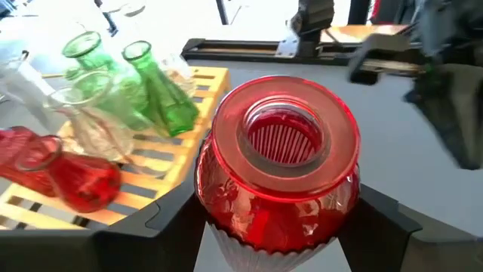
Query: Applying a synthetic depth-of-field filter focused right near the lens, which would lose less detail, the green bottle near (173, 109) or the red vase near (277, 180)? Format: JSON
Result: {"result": "the red vase"}
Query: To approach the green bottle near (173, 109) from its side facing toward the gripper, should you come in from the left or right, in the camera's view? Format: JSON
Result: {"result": "right"}
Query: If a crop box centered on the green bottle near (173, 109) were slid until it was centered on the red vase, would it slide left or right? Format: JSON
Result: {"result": "right"}
